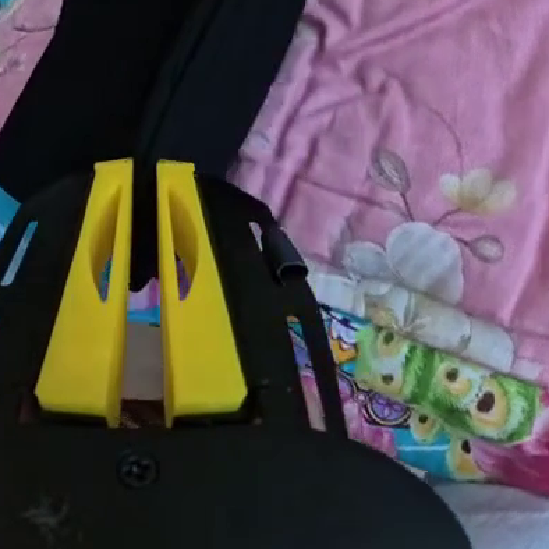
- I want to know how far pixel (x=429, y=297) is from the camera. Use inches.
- About 8.1in.
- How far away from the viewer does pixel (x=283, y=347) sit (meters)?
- About 0.076m.
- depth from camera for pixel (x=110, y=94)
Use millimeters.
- About 306mm.
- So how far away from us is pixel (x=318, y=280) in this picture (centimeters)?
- About 22.8cm.
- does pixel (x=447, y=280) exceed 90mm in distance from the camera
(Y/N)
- Y.
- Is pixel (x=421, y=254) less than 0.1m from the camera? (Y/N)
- N.
